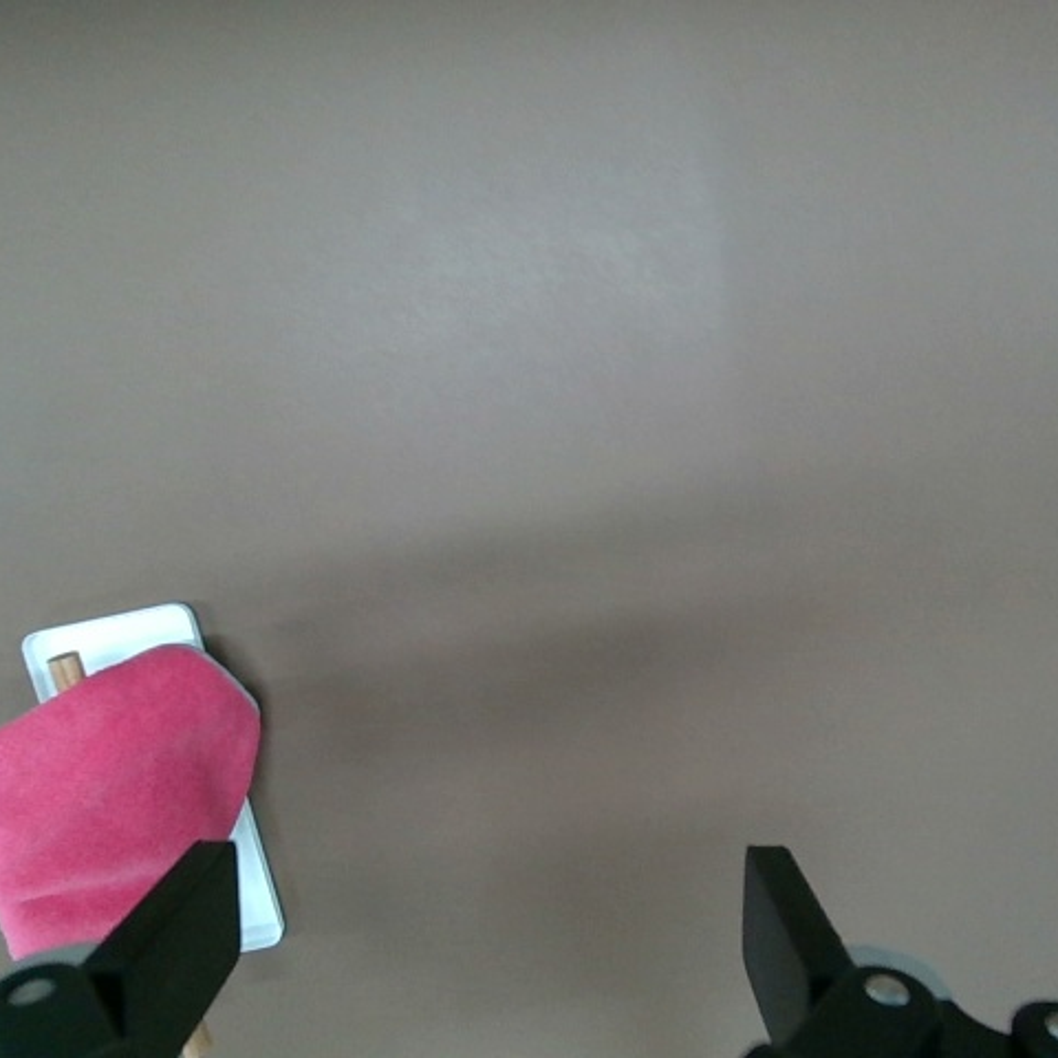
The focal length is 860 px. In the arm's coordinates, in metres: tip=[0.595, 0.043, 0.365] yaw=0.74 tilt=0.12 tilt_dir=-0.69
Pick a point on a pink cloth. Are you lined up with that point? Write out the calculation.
Pink cloth: at (82, 799)
Where the gripper would land: (524, 520)
Gap right in the picture ~ -0.224 m
Gap up in the picture ~ -0.118 m
Picture right, in the arm's axes = (cos(yaw), sin(yaw)) = (cos(0.74), sin(0.74)) = (0.738, 0.674)
Picture up, in the arm's axes = (-sin(yaw), cos(yaw)) = (-0.674, 0.738)
Move = gap right * picture right + gap up * picture up = -0.224 * (0.738, 0.674) + (-0.118) * (-0.674, 0.738) = (-0.086, -0.238) m
Target = tip + move = (0.595, 0.043) + (-0.086, -0.238) = (0.509, -0.195) m
Distance to move = sqrt((-0.086)**2 + (-0.238)**2) = 0.253 m
Lined up (within 0.02 m)? 0.253 >= 0.02, so no
